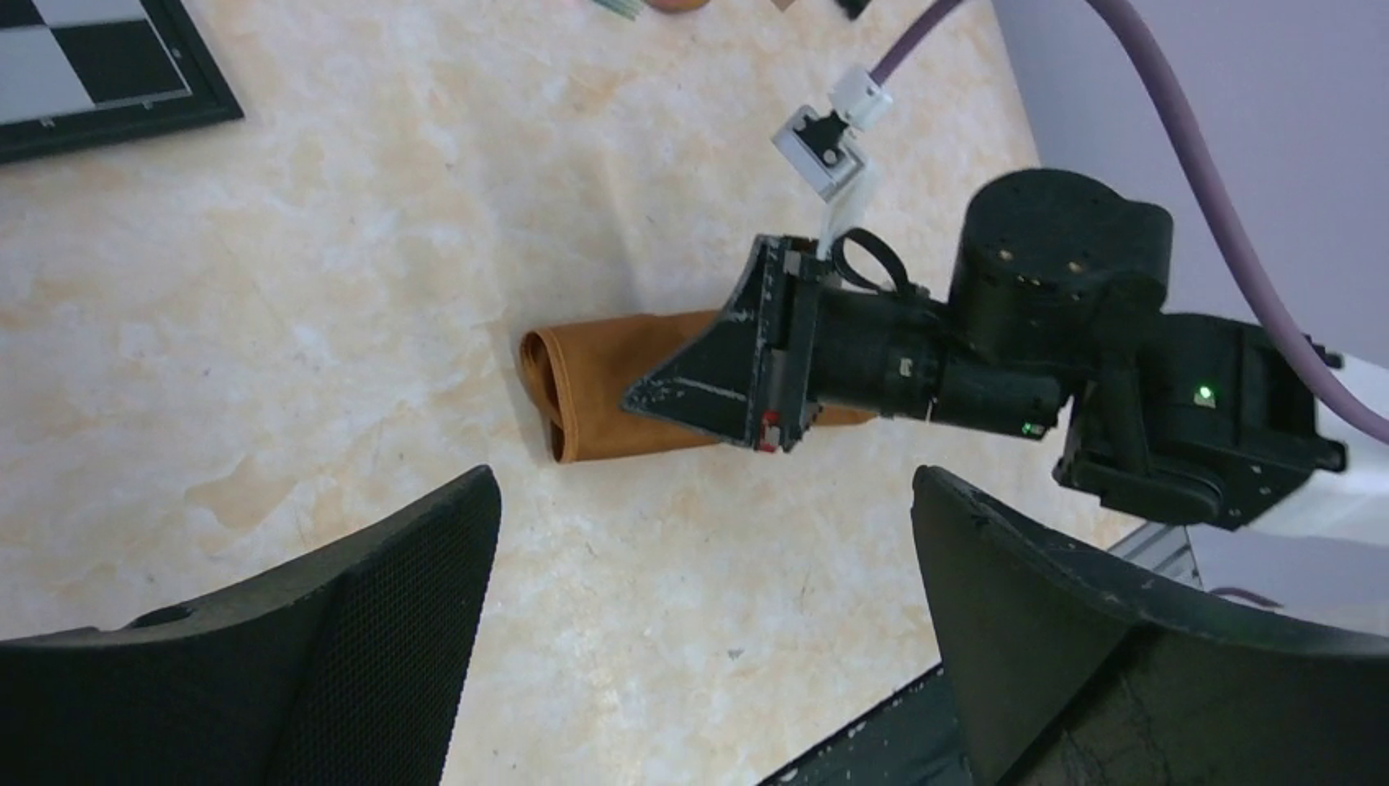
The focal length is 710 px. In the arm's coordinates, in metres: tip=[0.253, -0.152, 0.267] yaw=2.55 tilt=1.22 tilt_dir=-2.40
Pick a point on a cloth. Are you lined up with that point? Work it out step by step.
Cloth: pixel (585, 359)
Spot straight below the gripper: (432, 550)
Gap right in the picture ≈ 0.060 m
Gap up in the picture ≈ 0.101 m
Picture right, in the arm's axes = (cos(yaw), sin(yaw)) = (cos(2.55), sin(2.55)) = (-0.830, 0.558)
Picture up, in the arm's axes = (-sin(yaw), cos(yaw)) = (-0.558, -0.830)
Move = gap right × picture right + gap up × picture up = 0.060 × (-0.830, 0.558) + 0.101 × (-0.558, -0.830) = (-0.106, -0.050) m
New position = tip + move = (0.253, -0.152) + (-0.106, -0.050) = (0.147, -0.202) m
Distance to move = √((-0.106)² + (-0.050)²) = 0.117 m
Lined up (within 0.02 m)? 0.117 ≥ 0.02, so no
